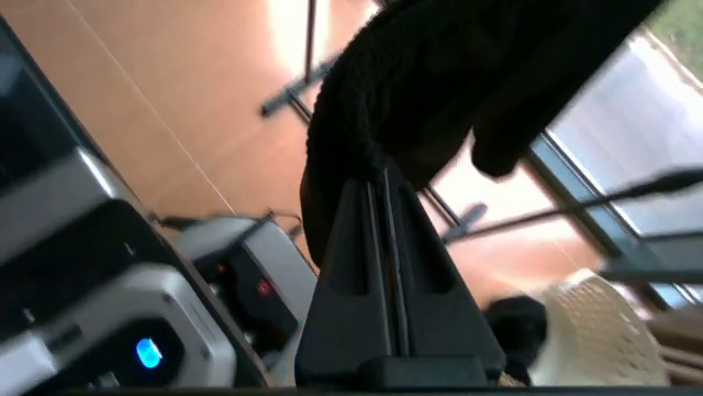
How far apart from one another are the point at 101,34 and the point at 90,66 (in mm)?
119

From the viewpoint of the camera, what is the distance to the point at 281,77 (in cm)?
124.2

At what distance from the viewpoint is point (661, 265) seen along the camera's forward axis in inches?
41.44

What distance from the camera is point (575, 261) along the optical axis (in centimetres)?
126.0

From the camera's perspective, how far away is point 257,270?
0.945 m

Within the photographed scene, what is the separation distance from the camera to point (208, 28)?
4.052ft

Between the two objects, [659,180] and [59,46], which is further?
[59,46]

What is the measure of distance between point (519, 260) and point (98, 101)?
4.953ft

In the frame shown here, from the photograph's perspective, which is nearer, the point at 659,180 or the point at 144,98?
the point at 659,180

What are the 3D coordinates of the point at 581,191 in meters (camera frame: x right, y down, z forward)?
(0.828, -0.024, 1.262)

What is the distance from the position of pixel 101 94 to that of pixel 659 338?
1.931 m

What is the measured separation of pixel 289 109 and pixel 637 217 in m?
1.260

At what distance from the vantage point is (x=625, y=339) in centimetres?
94.1

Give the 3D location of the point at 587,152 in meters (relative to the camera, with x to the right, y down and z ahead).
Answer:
(0.869, -0.169, 1.293)

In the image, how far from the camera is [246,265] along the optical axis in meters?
0.950

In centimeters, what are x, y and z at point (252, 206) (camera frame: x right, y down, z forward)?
(-31.7, 2.5, 116.0)

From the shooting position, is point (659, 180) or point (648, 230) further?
point (648, 230)

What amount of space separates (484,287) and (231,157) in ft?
3.139

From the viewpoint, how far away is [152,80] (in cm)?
117.8

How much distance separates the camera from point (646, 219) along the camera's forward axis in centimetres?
119.8

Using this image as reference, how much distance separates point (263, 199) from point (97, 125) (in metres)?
0.580
